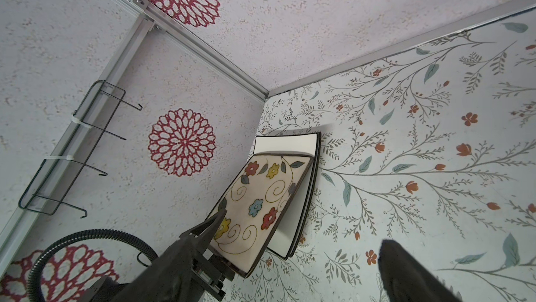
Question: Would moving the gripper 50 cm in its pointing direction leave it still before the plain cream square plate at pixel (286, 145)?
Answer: no

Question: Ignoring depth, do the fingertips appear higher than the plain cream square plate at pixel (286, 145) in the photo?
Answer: no

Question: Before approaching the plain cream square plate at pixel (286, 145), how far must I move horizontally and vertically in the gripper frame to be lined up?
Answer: 0.3 cm to the right, 14.8 cm down

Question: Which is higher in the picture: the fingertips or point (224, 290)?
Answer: the fingertips

